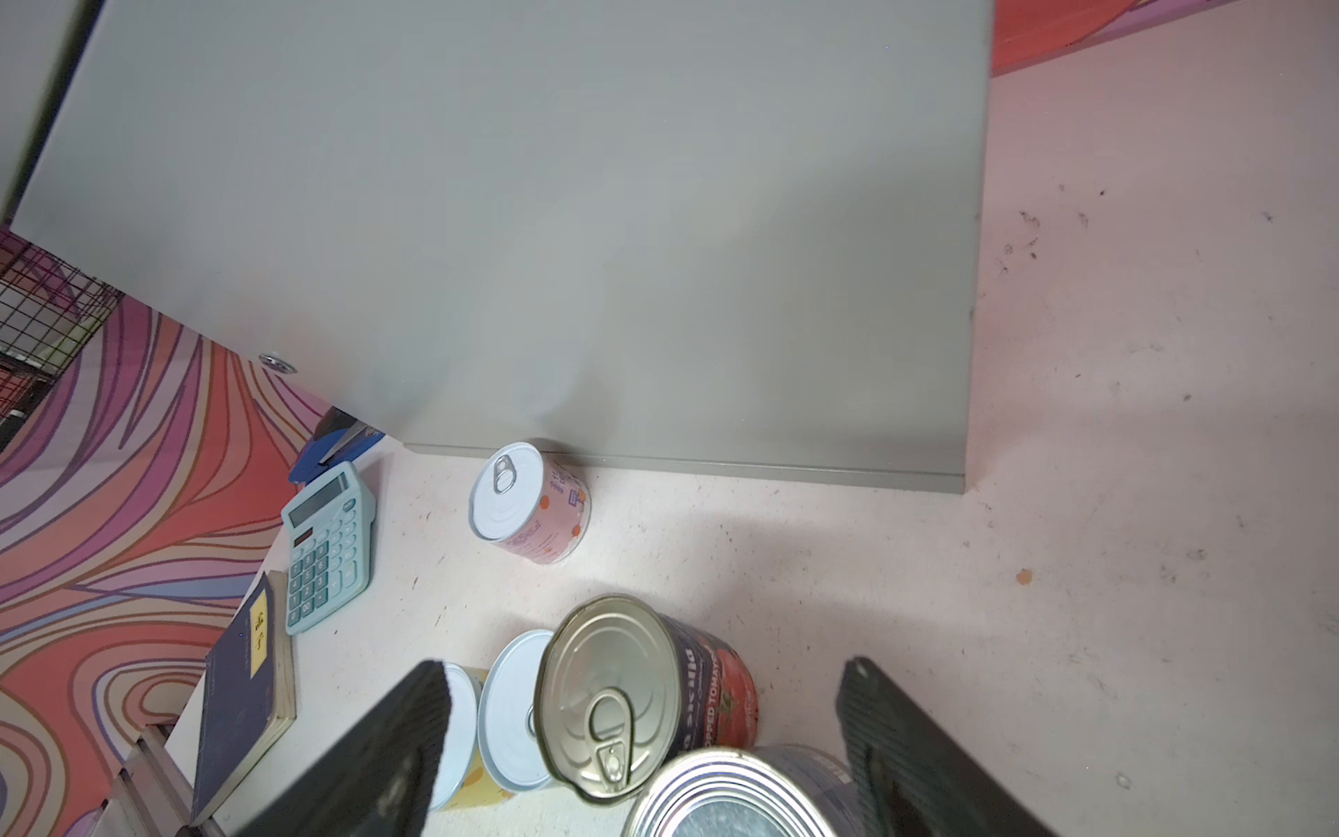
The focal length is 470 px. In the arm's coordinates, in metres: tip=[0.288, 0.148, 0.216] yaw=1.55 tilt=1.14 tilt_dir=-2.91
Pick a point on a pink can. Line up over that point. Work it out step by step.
Pink can: at (527, 498)
Where the gripper would land: (827, 732)
Gap right in the image ≈ -0.169 m
Gap up in the image ≈ 0.139 m
Image right, in the arm's axes = (cos(yaw), sin(yaw)) = (cos(1.55), sin(1.55)) = (0.021, 1.000)
Image up, in the arm's axes = (-sin(yaw), cos(yaw)) = (-1.000, 0.021)
Move = gap right * image right + gap up * image up = -0.169 * (0.021, 1.000) + 0.139 * (-1.000, 0.021) = (-0.143, -0.166) m
Goal = tip + move = (0.288, 0.148) + (-0.143, -0.166) = (0.145, -0.018) m
Distance to move = sqrt((-0.143)^2 + (-0.166)^2) = 0.219 m
Lined up to begin with (within 0.02 m)? 0.219 >= 0.02, so no
